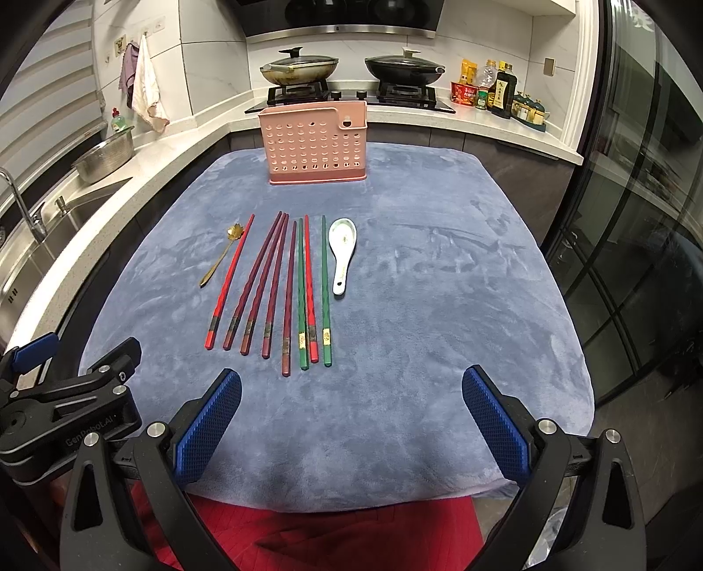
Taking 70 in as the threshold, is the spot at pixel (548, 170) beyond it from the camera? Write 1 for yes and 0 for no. 0
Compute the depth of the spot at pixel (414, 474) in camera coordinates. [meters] 0.187 m
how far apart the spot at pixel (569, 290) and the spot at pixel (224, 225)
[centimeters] 129.4 cm
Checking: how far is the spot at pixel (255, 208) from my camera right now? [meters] 0.428 m
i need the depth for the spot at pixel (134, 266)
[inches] 13.9 in
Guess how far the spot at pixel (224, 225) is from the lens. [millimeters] 403 mm
